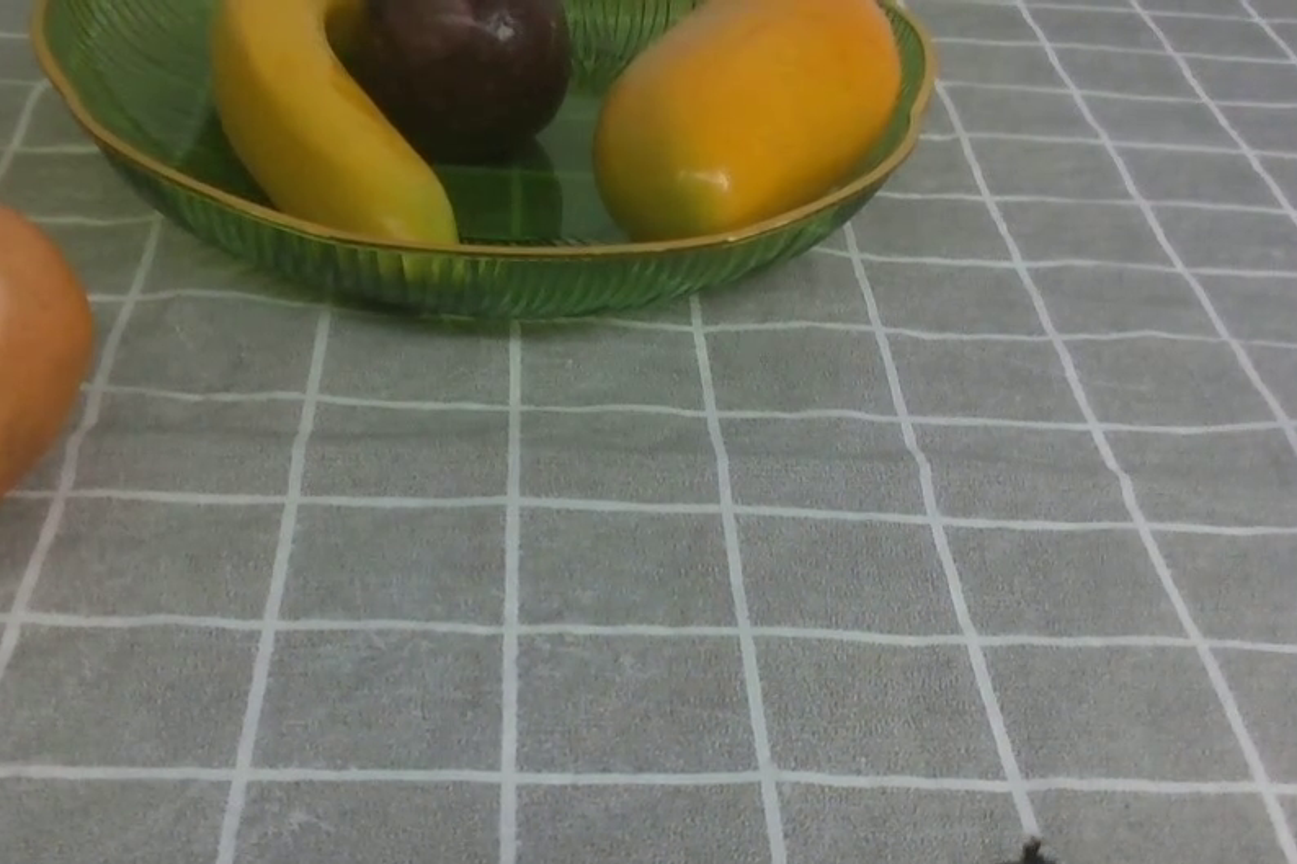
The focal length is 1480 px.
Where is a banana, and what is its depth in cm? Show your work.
Pixel: (345, 177)
Edge pixels: (243, 163), (375, 105)
Apparent size = √((375 − 243)² + (163 − 105)²) = 144 px
True size ≈ 3.9 cm
Distance = focal length × true size ÷ apparent size = 1480 × 3.9 ÷ 144 = 40.1 cm
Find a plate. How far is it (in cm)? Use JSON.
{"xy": [541, 263], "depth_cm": 35.4}
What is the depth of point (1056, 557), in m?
0.333
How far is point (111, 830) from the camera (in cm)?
26.1
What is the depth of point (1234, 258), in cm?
43.5
